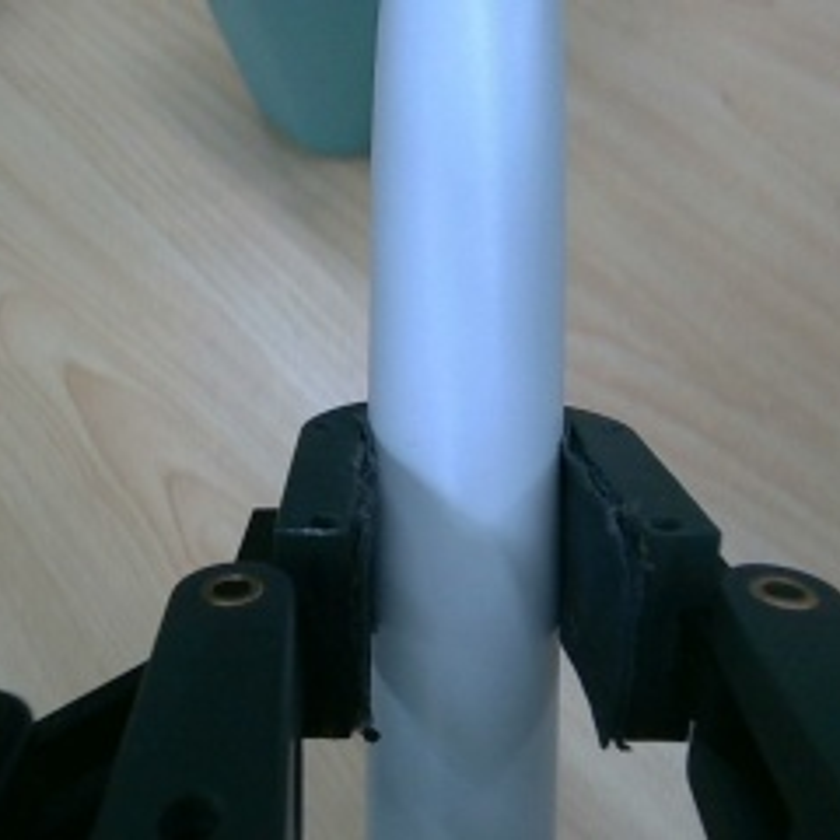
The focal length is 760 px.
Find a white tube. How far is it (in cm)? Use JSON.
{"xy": [470, 61], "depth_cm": 8.6}
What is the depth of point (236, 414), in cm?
23.6
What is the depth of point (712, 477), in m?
0.21
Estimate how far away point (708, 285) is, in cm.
23.7
